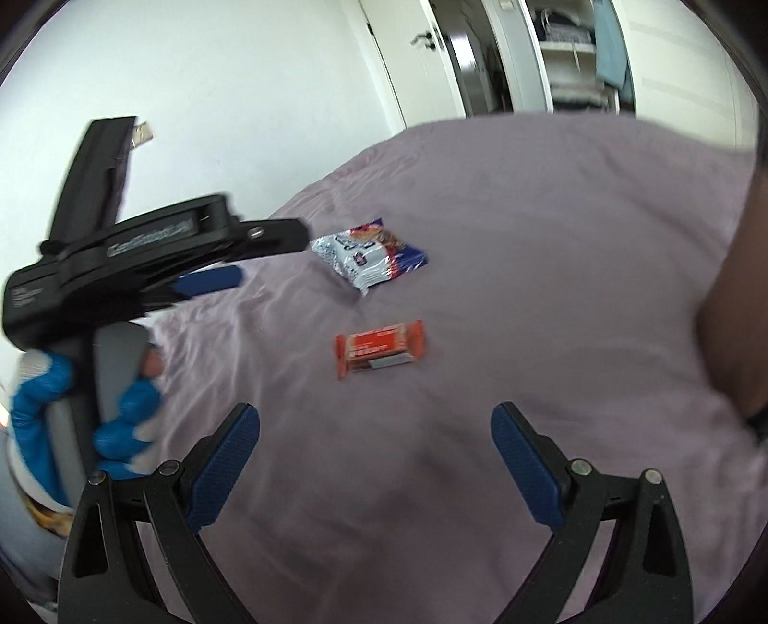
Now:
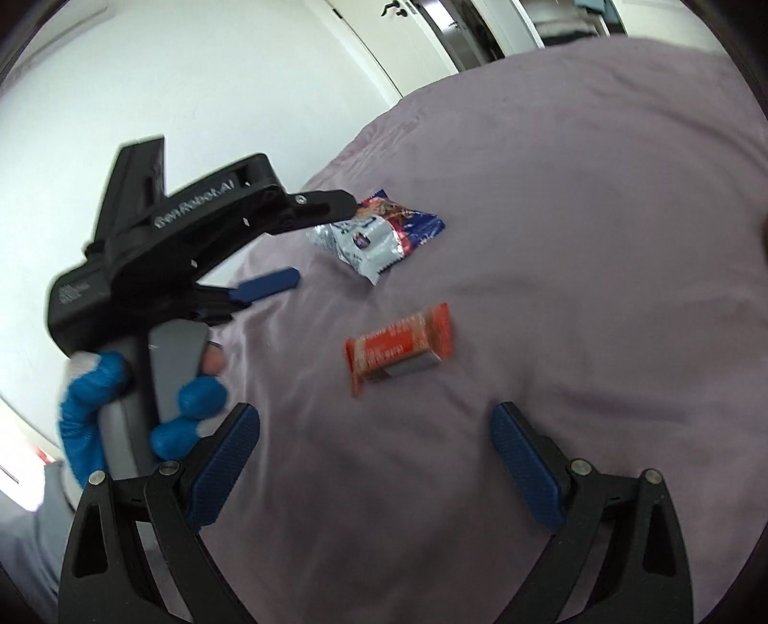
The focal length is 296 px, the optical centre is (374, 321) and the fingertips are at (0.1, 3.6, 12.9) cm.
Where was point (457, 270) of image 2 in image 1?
[433, 298]
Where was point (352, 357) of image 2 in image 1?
[342, 348]
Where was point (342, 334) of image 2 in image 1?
[331, 331]
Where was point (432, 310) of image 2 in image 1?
[409, 324]
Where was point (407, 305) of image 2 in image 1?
[389, 317]
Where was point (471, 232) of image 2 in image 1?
[451, 270]
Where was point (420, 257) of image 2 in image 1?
[404, 282]
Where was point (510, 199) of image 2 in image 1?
[485, 251]
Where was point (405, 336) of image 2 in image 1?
[389, 338]
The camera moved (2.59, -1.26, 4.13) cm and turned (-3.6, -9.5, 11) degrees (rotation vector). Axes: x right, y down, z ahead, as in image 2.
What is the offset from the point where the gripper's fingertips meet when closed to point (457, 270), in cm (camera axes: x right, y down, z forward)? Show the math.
Match in image 1: (433, 298)
Lens distortion: too large to triangulate
Depth by eye ≈ 16.1 cm
Right of the camera ≈ 4.7 cm
Down from the camera ≈ -2.8 cm
From the fingertips = (right, down, depth) − fingertips = (4.7, -2.8, 16.1) − (0.1, 3.6, 12.9) = (4.6, -6.4, 3.2) cm
Between the fingers? no
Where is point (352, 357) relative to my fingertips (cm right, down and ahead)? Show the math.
Match in image 1: (342, 348)
Lens distortion: small
Corrected for the turn = (342, 348) rotated by (3.6, 9.5, -11) degrees = (395, 330)
Shift in x = 395 − 352 = 43 px
Pixels from centre = 395 − 374 = 21 px
Depth = (focal length × move right − pixels from centre × move ahead) / shift = (296 × 2.59 − 21 × 4.13) / 43 = (766.64 − 86.73) / 43 = 679.91 / 43 = 15.8 cm
Right of the camera = (x − centre x) × depth / focal length = (352 − 374) × 15.8 / 296 = -1.2 cm
Down from the camera = (y − centre y) × depth / focal length = (357 − 321) × 15.8 / 296 = 1.9 cm
From the fingertips = (right, down, depth) − fingertips = (-1.2, 1.9, 15.8) − (0.1, 3.6, 12.9) = (-1.3, -1.7, 2.9) cm
Between the fingers? no
